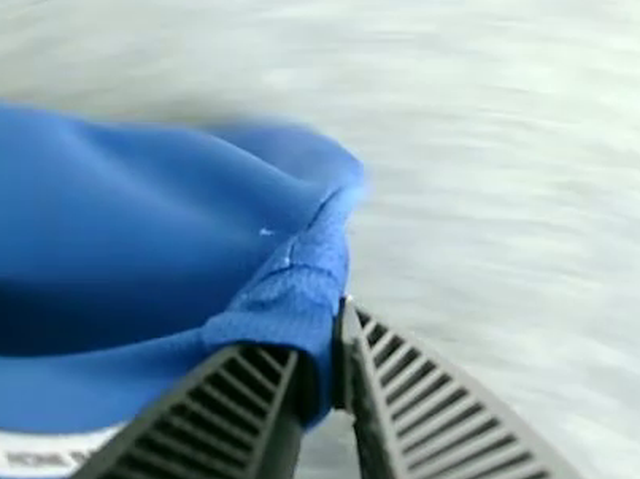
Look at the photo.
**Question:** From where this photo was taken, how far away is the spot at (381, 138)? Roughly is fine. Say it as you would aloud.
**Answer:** Thirty centimetres

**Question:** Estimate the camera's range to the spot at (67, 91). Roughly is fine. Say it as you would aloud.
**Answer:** Twenty-nine centimetres

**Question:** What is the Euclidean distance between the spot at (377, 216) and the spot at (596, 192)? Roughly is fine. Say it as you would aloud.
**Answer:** Ten centimetres

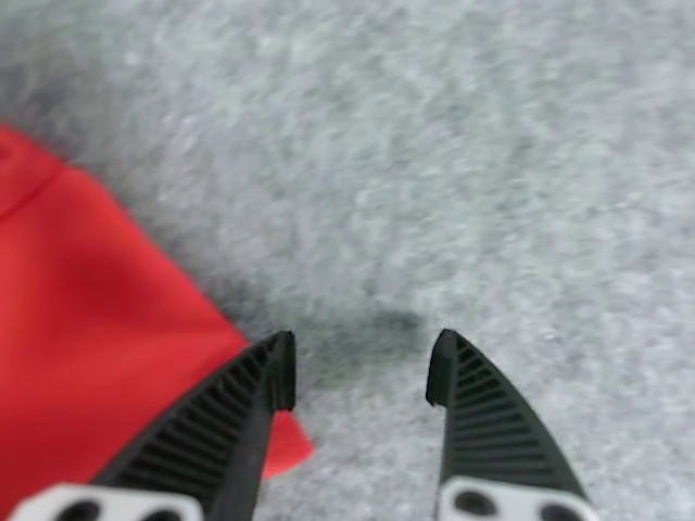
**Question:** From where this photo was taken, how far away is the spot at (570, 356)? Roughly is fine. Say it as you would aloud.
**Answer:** Thirteen centimetres

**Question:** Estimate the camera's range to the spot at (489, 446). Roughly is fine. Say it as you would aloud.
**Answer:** Nine centimetres

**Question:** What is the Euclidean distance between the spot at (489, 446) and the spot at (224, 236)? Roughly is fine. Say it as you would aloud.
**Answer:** Nine centimetres

